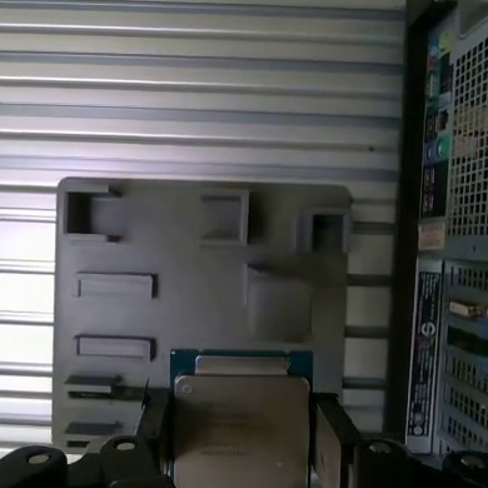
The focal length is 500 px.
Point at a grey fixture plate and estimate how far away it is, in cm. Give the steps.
Position in the image: (202, 242)
Endpoints: (56, 311), (345, 318)
Size in pixels = sqrt((345 - 56)^2 + (318 - 311)^2) = 289 px
Physical size: about 21.6 cm
Distance = focal length * physical size / size in pixels = 500 * 21.6 / 289 = 37.4 cm
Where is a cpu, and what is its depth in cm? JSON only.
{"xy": [242, 434], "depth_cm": 15.5}
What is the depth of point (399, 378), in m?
0.362
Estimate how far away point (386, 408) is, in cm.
37.3
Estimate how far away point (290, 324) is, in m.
0.229
